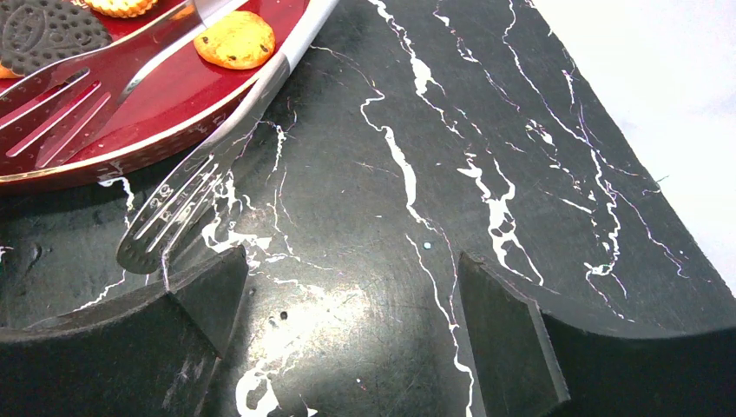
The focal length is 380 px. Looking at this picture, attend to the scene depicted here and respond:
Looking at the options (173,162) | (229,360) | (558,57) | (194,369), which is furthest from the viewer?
(558,57)

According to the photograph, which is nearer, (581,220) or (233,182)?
(233,182)

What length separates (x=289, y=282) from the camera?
16.9 centimetres

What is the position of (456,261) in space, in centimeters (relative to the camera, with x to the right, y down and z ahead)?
(4.3, 2.4, 18.5)

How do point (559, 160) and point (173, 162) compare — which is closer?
point (173, 162)

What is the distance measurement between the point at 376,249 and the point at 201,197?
0.08m

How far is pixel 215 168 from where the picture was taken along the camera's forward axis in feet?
0.53

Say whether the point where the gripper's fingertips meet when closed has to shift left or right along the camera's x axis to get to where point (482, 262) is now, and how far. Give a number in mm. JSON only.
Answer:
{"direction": "right", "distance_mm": 45}

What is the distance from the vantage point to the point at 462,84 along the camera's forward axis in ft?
0.76

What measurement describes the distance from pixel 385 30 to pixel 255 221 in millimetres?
150

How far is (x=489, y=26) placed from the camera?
256 millimetres

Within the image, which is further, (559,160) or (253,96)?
(559,160)

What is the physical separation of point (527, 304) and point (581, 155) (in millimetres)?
174

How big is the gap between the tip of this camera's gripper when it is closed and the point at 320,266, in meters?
0.03

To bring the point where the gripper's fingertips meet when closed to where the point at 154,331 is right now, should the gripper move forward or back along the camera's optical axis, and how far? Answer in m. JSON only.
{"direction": "back", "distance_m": 0.064}

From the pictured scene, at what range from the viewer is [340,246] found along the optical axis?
17.9 centimetres

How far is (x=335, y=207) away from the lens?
0.19 meters

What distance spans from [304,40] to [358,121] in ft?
0.16

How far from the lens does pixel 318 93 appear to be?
21.2cm

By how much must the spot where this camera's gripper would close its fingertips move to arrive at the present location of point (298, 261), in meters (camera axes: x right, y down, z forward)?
(-0.025, 0.005, 0.024)

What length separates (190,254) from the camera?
0.17 m

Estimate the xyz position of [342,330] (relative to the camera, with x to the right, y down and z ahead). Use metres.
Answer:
(-0.011, 0.052, 0.164)

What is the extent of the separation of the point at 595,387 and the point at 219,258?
112 millimetres

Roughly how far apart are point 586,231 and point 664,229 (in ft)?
0.17

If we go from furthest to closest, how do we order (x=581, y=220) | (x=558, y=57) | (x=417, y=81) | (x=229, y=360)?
(x=558, y=57), (x=417, y=81), (x=581, y=220), (x=229, y=360)

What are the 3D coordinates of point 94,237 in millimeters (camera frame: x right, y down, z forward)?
(-121, 11, 164)

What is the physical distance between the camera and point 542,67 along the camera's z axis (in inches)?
9.77
